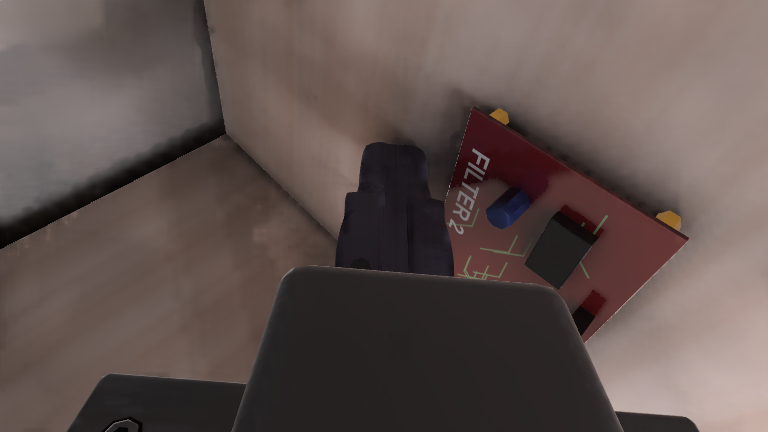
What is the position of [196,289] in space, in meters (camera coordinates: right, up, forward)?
(-0.093, -0.036, 0.231)

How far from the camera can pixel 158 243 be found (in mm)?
242

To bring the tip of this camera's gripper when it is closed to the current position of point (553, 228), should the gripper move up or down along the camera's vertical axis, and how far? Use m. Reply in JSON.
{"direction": "down", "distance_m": 0.021}

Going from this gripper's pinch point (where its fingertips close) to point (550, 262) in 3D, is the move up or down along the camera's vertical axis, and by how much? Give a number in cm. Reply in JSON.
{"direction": "down", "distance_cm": 3.1}

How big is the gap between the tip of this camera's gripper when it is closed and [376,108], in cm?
2.2

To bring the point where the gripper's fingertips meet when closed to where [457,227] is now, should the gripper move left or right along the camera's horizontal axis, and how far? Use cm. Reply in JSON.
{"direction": "right", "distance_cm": 2.2}

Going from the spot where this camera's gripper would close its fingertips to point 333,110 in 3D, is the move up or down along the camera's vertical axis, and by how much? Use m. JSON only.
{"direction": "up", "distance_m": 0.025}

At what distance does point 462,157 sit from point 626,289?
5.7cm

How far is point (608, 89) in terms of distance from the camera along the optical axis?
107 millimetres

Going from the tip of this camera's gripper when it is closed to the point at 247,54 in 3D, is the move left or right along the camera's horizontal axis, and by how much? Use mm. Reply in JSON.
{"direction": "left", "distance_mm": 67}

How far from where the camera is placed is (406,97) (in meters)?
0.156

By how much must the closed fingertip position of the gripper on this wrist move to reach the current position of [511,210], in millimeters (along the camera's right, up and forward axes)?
(31, -17, -44)

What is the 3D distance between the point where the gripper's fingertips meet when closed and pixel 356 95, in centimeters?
3.1

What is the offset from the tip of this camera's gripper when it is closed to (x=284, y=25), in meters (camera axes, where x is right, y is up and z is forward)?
(-0.042, 0.057, 0.016)

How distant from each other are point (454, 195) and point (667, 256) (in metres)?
0.062

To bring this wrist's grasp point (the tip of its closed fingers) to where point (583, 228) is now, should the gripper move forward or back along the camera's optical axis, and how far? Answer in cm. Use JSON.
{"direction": "back", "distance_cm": 4.7}

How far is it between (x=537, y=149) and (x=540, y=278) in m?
0.045

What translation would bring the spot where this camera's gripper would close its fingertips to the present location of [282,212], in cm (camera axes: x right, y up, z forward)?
(-6.1, -1.6, 9.7)

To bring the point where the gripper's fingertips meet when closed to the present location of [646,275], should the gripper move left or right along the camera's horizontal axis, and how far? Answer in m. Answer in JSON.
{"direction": "right", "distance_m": 0.061}

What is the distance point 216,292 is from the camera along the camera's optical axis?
23.2cm
